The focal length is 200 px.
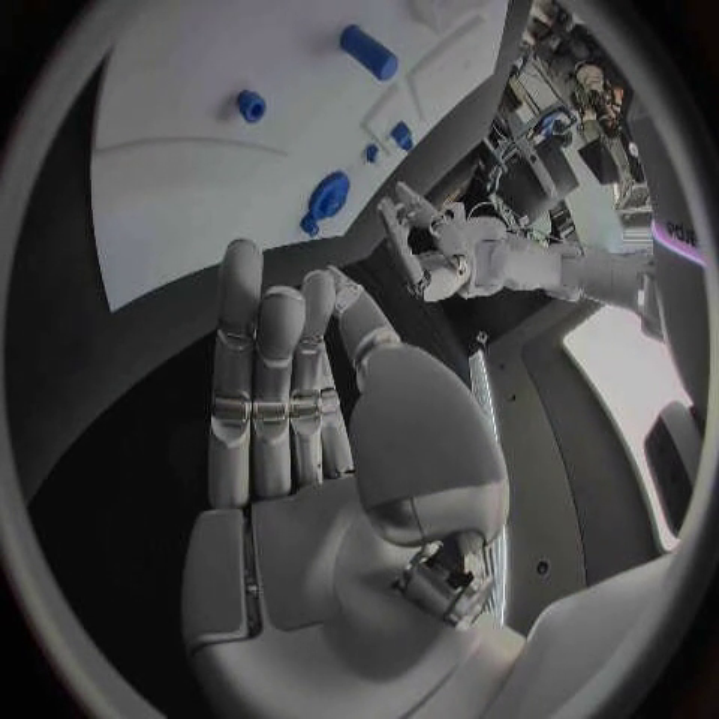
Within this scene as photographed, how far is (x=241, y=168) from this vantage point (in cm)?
11.2

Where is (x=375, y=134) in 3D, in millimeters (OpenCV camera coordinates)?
(23, -200, 170)

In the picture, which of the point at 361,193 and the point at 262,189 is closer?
the point at 262,189

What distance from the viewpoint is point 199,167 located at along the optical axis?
0.084 m

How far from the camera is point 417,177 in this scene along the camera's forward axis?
41.1cm

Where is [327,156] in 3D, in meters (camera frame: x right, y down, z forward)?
(-0.028, -0.168, 0.168)

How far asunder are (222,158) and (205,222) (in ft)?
0.158

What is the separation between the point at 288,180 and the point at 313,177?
3.6 cm

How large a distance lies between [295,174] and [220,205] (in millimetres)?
77

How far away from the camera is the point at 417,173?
385mm

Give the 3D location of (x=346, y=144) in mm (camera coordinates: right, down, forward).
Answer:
(-8, -184, 169)

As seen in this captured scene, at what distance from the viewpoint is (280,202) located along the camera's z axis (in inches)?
7.02

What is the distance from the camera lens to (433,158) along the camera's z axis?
36.1 centimetres

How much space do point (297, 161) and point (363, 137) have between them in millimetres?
86

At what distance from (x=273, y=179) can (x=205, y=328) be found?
8.11 inches

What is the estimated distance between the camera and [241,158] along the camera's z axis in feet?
0.343

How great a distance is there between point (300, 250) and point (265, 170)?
0.203 metres

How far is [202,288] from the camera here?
0.626 feet

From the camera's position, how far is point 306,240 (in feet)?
0.949
